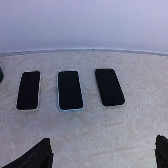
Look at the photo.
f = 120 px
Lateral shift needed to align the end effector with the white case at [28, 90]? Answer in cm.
23.0 centimetres to the left
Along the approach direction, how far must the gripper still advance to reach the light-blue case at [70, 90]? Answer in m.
0.267 metres
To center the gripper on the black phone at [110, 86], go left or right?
right
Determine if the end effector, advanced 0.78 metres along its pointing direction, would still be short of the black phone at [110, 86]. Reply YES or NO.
NO
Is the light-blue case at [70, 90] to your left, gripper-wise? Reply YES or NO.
YES
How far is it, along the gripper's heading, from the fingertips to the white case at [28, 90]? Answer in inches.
9.4 inches
